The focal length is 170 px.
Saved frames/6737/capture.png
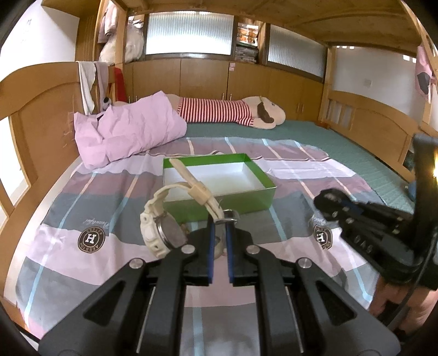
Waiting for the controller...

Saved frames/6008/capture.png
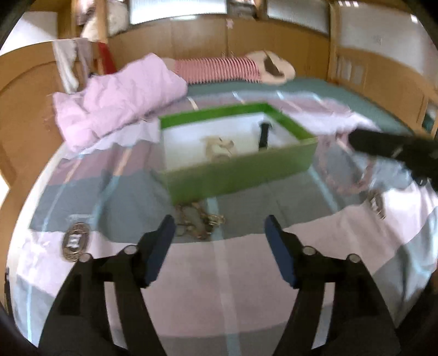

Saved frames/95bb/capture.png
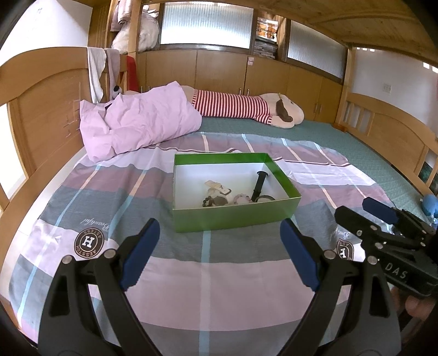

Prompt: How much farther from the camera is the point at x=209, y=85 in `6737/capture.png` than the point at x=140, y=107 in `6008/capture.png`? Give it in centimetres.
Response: 69.9 centimeters

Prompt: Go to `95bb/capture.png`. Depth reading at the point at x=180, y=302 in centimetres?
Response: 20.5 centimeters

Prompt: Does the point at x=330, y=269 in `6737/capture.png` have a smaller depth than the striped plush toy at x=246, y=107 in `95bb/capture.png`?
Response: yes

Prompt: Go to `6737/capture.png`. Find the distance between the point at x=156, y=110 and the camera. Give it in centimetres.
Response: 74.3 centimeters

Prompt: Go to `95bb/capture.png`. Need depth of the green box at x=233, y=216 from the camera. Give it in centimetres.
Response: 32.3 centimeters

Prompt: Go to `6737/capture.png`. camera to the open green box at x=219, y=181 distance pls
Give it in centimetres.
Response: 53.7 centimeters

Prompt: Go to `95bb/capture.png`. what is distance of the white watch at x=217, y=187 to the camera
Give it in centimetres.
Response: 37.1 centimeters

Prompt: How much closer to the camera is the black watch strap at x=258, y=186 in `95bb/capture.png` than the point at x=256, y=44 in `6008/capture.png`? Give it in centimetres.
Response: 52.7 centimeters

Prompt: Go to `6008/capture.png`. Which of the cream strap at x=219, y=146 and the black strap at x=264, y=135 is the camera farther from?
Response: the black strap

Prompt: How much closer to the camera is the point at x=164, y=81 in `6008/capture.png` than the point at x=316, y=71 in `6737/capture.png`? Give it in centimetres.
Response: 73.2 centimeters

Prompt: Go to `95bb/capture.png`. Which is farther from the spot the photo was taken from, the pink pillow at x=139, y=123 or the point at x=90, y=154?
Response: the pink pillow at x=139, y=123

